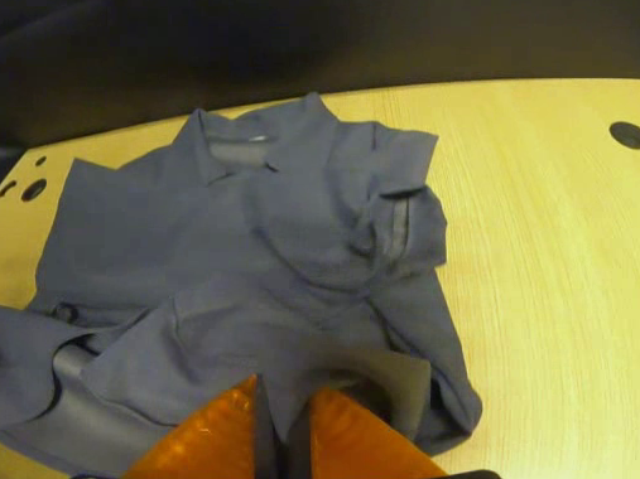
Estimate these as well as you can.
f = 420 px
* **pixel (437, 131) depth value:** 41.2 cm
* **pixel (486, 267) depth value:** 28.1 cm
* **pixel (590, 332) depth value:** 22.7 cm
* **pixel (153, 180) depth value:** 41.5 cm
* **pixel (77, 211) depth value:** 36.6 cm
